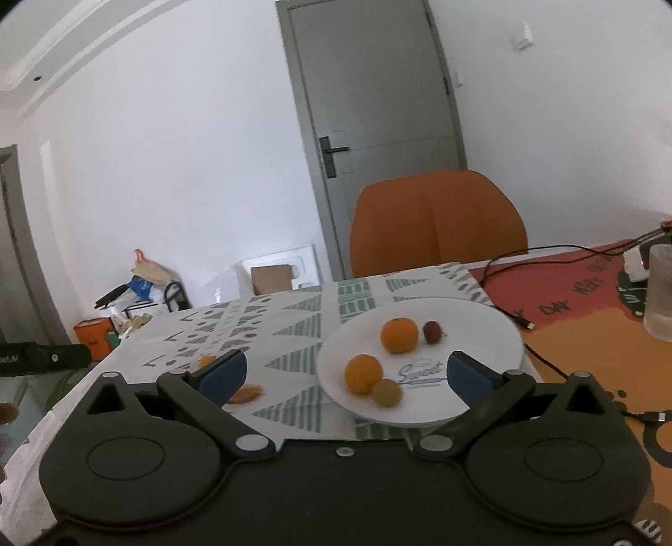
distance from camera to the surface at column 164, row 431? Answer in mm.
Approximately 53 mm.

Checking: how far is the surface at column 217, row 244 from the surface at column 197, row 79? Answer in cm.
Approximately 106.6 cm.

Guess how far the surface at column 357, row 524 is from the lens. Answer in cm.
Approximately 3.7 cm.

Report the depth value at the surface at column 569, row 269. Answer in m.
Approximately 0.452 m.

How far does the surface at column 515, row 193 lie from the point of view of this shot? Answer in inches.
Approximately 45.9 in.

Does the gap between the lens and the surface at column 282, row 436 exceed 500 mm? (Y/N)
N.

